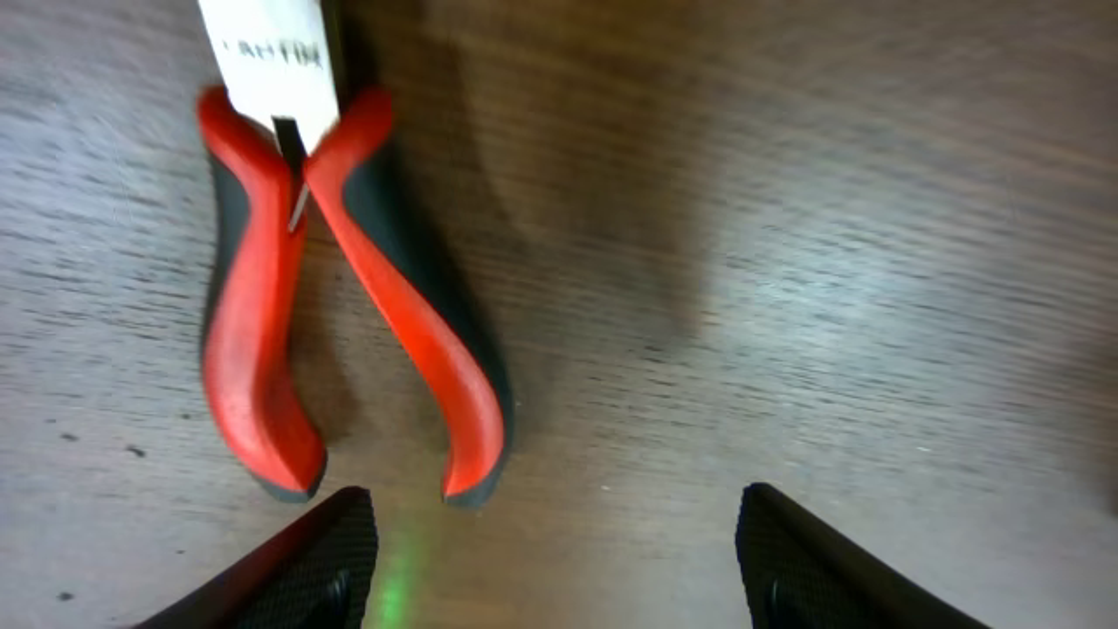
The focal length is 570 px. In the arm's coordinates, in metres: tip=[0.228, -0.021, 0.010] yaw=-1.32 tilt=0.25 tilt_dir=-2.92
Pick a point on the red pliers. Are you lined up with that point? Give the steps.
Red pliers: at (386, 238)
Going straight down, the gripper lands at: (556, 410)
Gap right in the image ~ -0.022 m
Gap up in the image ~ 0.048 m
Image right, in the arm's axes = (cos(yaw), sin(yaw)) = (cos(-1.32), sin(-1.32)) = (0.248, -0.969)
Image up, in the arm's axes = (-sin(yaw), cos(yaw)) = (0.969, 0.248)
Move = gap right * image right + gap up * image up = -0.022 * (0.248, -0.969) + 0.048 * (0.969, 0.248) = (0.041, 0.033) m
New position = tip + move = (0.228, -0.021) + (0.041, 0.033) = (0.269, 0.012) m
Distance to move = sqrt(0.041**2 + 0.033**2) = 0.053 m
Lined up (within 0.02 m)? 0.053 >= 0.02, so no
